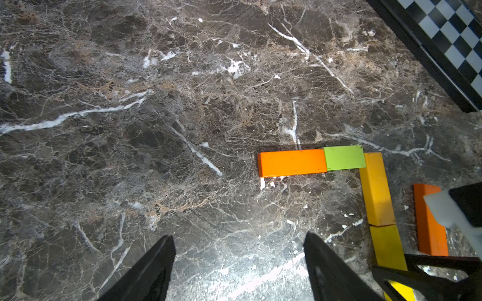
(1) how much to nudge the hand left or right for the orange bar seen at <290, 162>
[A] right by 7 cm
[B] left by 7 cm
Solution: A
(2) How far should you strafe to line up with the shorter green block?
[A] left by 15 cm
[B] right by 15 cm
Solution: B
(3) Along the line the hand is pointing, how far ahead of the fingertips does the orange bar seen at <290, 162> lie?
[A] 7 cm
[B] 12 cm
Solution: B
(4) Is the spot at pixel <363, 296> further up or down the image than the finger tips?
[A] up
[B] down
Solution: B
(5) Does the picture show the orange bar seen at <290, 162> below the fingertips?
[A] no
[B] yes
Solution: A
